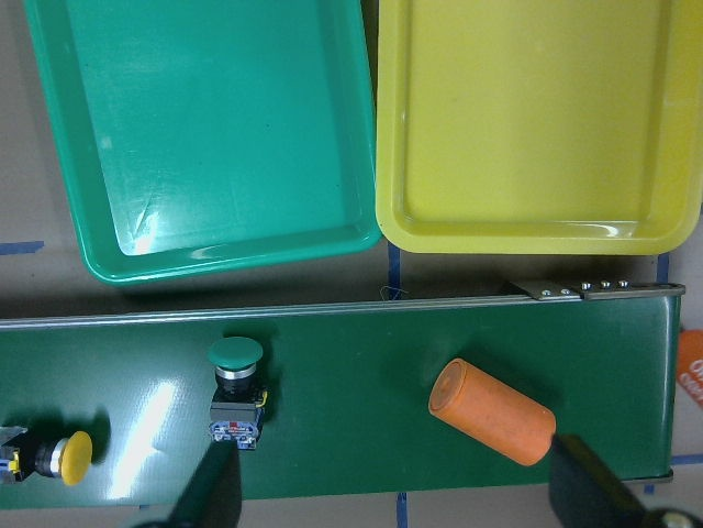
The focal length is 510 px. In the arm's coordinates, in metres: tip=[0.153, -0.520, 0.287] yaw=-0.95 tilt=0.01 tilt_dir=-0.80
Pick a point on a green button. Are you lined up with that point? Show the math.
Green button: at (233, 352)
Spot straight below the gripper: (367, 309)
Gap right in the picture ~ -0.098 m
Gap up in the picture ~ -0.027 m
Picture right, in the arm's axes = (cos(yaw), sin(yaw)) = (cos(-0.95), sin(-0.95)) = (0.582, -0.813)
Picture up, in the arm's axes = (-sin(yaw), cos(yaw)) = (0.813, 0.582)
Move = gap right * picture right + gap up * picture up = -0.098 * (0.582, -0.813) + (-0.027) * (0.813, 0.582) = (-0.079, 0.064) m
New position = tip + move = (0.153, -0.520) + (-0.079, 0.064) = (0.074, -0.456) m
Distance to move = sqrt((-0.079)**2 + 0.064**2) = 0.102 m
Lined up (within 0.02 m)? 0.102 >= 0.02, so no
